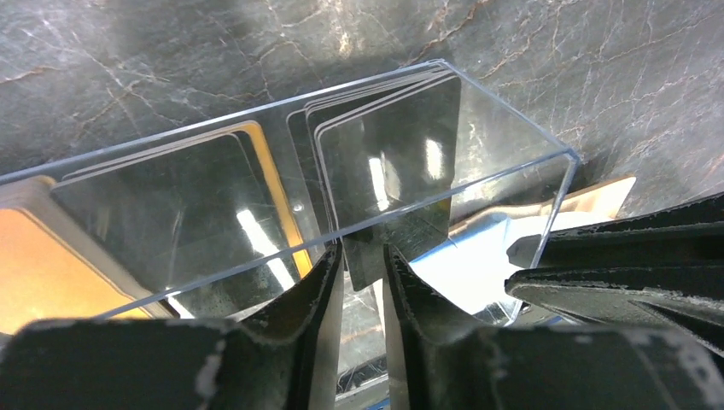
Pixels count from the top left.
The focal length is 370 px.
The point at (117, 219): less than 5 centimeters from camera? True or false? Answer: False
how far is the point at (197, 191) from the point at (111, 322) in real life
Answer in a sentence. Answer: The point at (111, 322) and the point at (197, 191) are 9.2 centimeters apart.
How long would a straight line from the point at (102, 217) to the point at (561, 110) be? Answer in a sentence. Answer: distance from the point at (102, 217) to the point at (561, 110) is roughly 18.9 centimeters
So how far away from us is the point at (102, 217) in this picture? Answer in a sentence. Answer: Along the camera's viewing axis, the point at (102, 217) is 11.2 centimeters out.
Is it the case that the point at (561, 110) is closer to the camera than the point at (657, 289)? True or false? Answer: False
